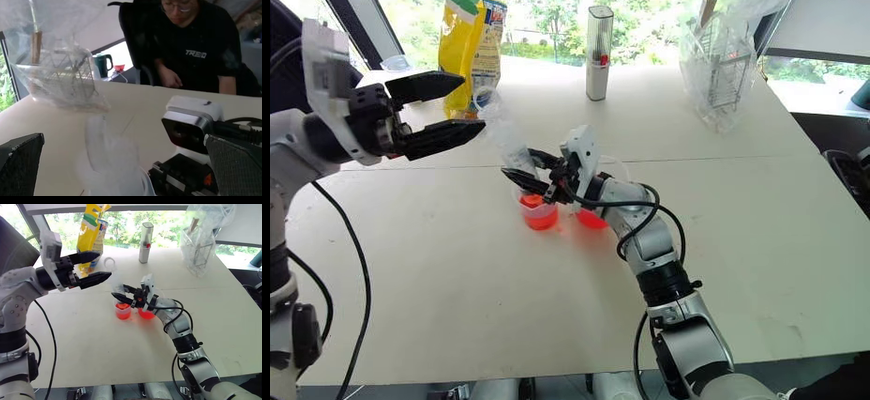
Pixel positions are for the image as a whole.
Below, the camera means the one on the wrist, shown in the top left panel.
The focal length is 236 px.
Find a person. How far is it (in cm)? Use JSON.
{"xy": [190, 35], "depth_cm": 99.1}
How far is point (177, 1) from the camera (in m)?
0.88
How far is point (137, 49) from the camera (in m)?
1.10
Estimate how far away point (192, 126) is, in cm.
19.8
